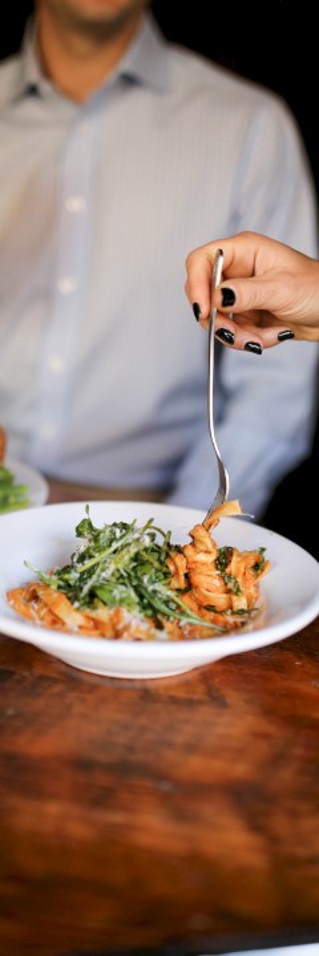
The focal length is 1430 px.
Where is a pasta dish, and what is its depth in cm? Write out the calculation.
Location: (148, 583)
Opposite edges: (7, 594), (267, 570)
Size in the image = √((267 − 7)² + (594 − 570)²) = 261 px
Physical size ≈ 17.2 cm
Depth = focal length × physical size / size in the image = 1430 × 17.2 / 261 = 94.2 cm
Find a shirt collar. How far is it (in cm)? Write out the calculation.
Location: (129, 67)
Opposite edges: (17, 71), (166, 56)
Size in the image = √((166 − 17)² + (71 − 56)²) = 150 px
Physical size ≈ 16.9 cm
Depth = focal length × physical size / size in the image = 1430 × 16.9 / 150 = 161.1 cm
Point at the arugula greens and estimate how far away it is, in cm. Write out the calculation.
Location: (122, 572)
Opposite edges: (25, 562), (222, 628)
Size in the image = √((222 − 25)² + (628 − 562)²) = 208 px
Physical size ≈ 13.7 cm
Depth = focal length × physical size / size in the image = 1430 × 13.7 / 208 = 94.2 cm
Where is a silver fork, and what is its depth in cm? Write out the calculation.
Location: (221, 465)
Opposite edges: (208, 518), (218, 250)
Size in the image = √((218 − 208)² + (518 − 250)²) = 268 px
Physical size ≈ 19.3 cm
Depth = focal length × physical size / size in the image = 1430 × 19.3 / 268 = 103.0 cm
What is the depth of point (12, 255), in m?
1.65
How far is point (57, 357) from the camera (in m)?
1.62
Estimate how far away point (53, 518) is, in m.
1.05
